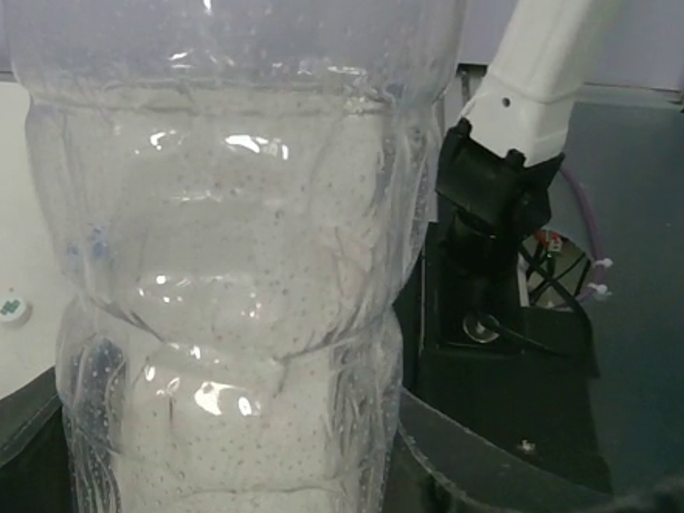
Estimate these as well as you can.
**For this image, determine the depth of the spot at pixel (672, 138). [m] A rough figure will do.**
0.77 metres

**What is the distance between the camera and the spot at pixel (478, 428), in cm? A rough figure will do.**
52 centimetres

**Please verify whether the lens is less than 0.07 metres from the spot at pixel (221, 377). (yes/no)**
no

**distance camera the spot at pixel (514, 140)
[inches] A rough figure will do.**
19 inches

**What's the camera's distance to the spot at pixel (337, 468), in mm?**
105 millimetres

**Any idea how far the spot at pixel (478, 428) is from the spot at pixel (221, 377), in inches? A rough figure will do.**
18 inches

